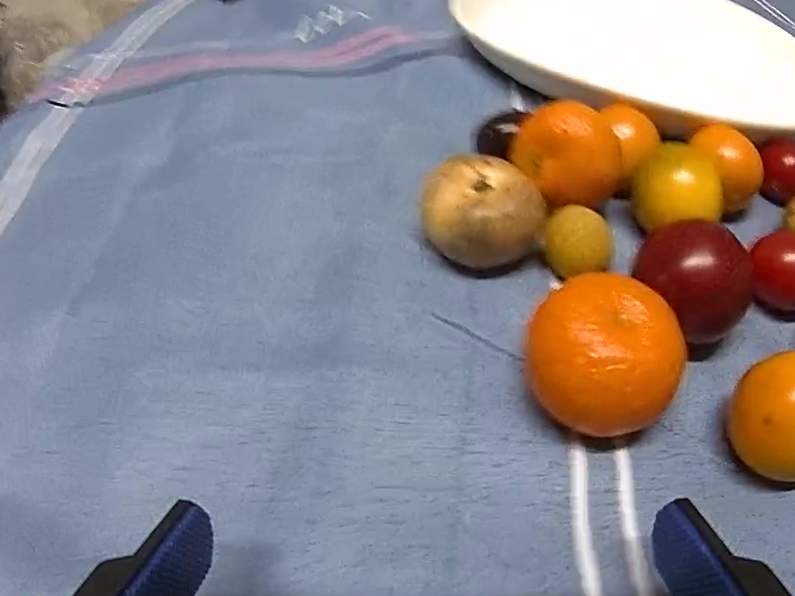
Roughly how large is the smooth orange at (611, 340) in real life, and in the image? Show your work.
True size ≈ 4.4 cm
Opposite edges: (563, 425), (644, 284)
Size in pixels = √((644 - 563)² + (425 - 284)²) = 163 px
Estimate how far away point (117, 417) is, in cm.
15.9
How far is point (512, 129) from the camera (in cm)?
21.4
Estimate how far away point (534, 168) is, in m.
0.19
